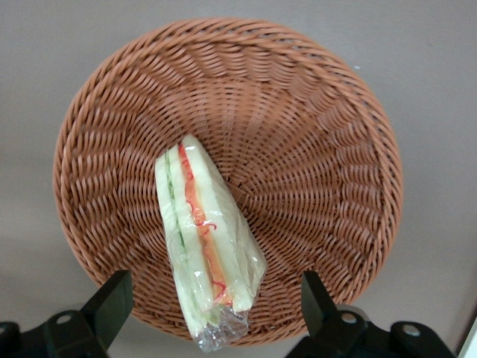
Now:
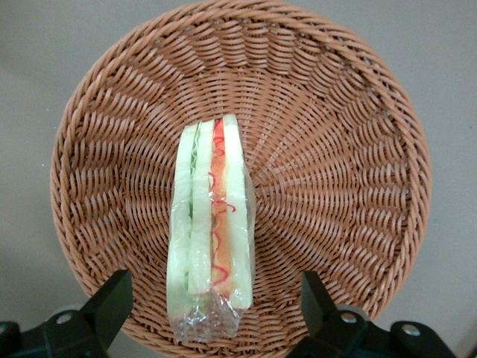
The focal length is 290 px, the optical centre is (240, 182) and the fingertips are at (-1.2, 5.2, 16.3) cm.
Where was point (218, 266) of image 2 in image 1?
[215, 281]
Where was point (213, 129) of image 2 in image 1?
[179, 154]
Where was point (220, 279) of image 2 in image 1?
[220, 292]
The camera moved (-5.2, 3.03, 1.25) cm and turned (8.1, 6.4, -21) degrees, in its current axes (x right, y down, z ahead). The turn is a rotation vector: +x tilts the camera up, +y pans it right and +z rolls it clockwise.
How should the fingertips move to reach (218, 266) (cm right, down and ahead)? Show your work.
Same point in image 1: (215, 281)
Lens distortion: small
Without the rotation = (215, 281) rotated by (-8.1, -6.4, 21) degrees = (135, 308)
Disparity in x = 135 - 218 = -83 px
Pixels from centre = 135 - 240 = -105 px
Depth = (focal length * move right - pixels from centre * move ahead) / disparity = (290 * (-5.2) - (-105) * 1.25) / (-83) = (-1508 - (-131.25)) / (-83) = -1376.75 / (-83) = 16.6 cm
Right of the camera = (x - centre x) * depth / focal length = (218 - 240) * 16.6 / 290 = -1.3 cm
Down from the camera = (y - centre y) * depth / focal length = (266 - 182) * 16.6 / 290 = 4.8 cm
From the fingertips = (right, down, depth) - fingertips = (-1.3, 4.8, 16.6) - (-1.2, 5.2, 16.3) = (-0.1, -0.4, 0.3) cm
Between the fingers? yes
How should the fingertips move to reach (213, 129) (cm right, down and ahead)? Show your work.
Same point in image 1: (179, 154)
Lens distortion: small
Without the rotation = (179, 154) rotated by (-8.1, -6.4, 21) degrees = (153, 168)
Disparity in x = 153 - 213 = -60 px
Pixels from centre = 153 - 240 = -87 px
Depth = (focal length * move right - pixels from centre * move ahead) / disparity = (290 * (-5.2) - (-87) * 1.25) / (-60) = (-1508 - (-108.75)) / (-60) = -1399.25 / (-60) = 23.3 cm
Right of the camera = (x - centre x) * depth / focal length = (213 - 240) * 23.3 / 290 = -2.2 cm
Down from the camera = (y - centre y) * depth / focal length = (129 - 182) * 23.3 / 290 = -4.3 cm
From the fingertips = (right, down, depth) - fingertips = (-2.2, -4.3, 23.3) - (-1.2, 5.2, 16.3) = (-1.0, -9.5, 7.0) cm
Between the fingers? no
